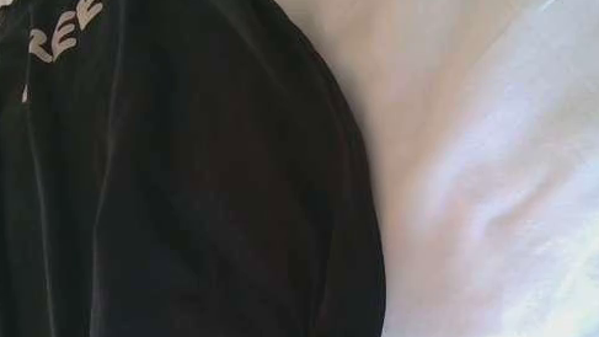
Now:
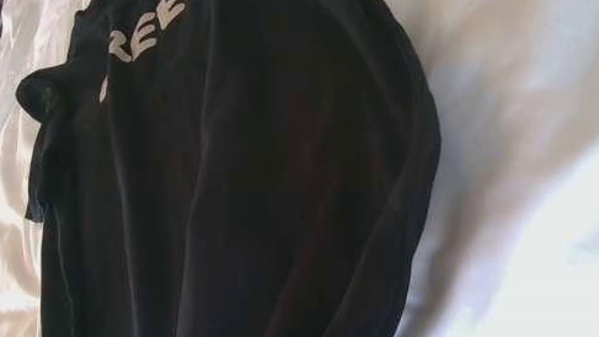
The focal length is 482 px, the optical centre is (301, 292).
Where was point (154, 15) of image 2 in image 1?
[74, 14]
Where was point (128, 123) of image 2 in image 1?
[48, 125]
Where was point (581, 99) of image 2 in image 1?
[431, 107]
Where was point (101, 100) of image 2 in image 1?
[24, 100]
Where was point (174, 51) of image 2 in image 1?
[93, 51]
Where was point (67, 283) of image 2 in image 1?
out of view
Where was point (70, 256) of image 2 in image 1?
out of view
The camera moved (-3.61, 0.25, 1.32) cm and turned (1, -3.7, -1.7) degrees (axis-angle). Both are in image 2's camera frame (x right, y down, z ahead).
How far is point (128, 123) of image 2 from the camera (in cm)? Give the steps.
In image 1: (48, 125)
Lens distortion: small
Without the rotation = (48, 125) rotated by (-1, 3.7, 1.7) degrees = (92, 133)
Disparity in x = 92 - 128 = -36 px
Pixels from centre = 92 - 301 = -209 px
Depth = (focal length * move right - pixels from centre * move ahead) / disparity = (482 * (-3.61) - (-209) * 1.32) / (-36) = (-1740.02 - (-275.88)) / (-36) = -1464.14 / (-36) = 40.7 cm
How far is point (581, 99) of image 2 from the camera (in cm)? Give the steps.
In image 1: (431, 107)
Lens distortion: small
Without the rotation = (431, 107) rotated by (-1, 3.7, 1.7) degrees = (469, 117)
Disparity in x = 469 - 581 = -112 px
Pixels from centre = 469 - 301 = 168 px
Depth = (focal length * move right - pixels from centre * move ahead) / disparity = (482 * (-3.61) - 168 * 1.32) / (-112) = (-1740.02 - 221.76) / (-112) = -1961.78 / (-112) = 17.5 cm
